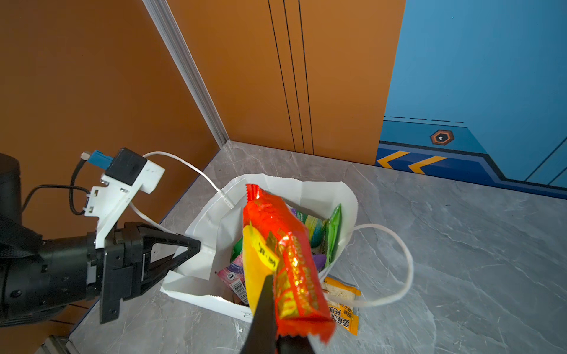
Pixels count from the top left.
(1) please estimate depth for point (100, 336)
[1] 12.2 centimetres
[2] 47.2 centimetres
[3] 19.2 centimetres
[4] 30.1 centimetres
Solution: [2]
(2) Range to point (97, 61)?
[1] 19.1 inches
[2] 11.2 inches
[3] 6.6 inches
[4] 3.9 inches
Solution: [1]
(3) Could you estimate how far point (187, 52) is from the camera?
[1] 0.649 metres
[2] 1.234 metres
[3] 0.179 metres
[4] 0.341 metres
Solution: [1]
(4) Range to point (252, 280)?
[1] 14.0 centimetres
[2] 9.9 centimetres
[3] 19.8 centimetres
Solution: [2]
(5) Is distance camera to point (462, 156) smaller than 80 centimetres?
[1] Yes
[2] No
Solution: [1]
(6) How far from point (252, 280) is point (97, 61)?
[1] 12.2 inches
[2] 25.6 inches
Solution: [2]
